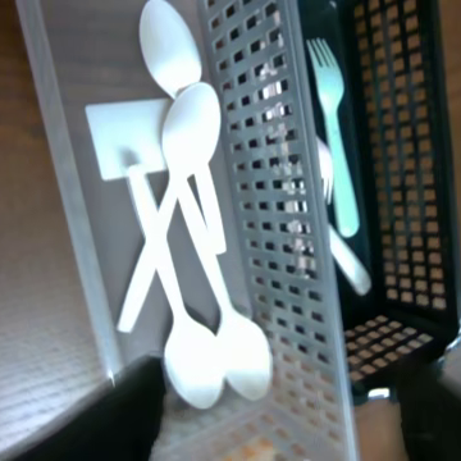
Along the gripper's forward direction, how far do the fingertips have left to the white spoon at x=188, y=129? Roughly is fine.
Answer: 203 mm
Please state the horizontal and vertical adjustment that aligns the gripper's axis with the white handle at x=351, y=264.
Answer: right 64 mm, then down 107 mm
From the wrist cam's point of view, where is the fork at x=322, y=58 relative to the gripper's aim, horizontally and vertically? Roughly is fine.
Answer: right 36 mm, then up 51 mm
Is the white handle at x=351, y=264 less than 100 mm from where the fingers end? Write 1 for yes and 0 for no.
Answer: 0
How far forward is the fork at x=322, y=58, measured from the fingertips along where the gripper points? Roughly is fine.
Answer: 279 mm
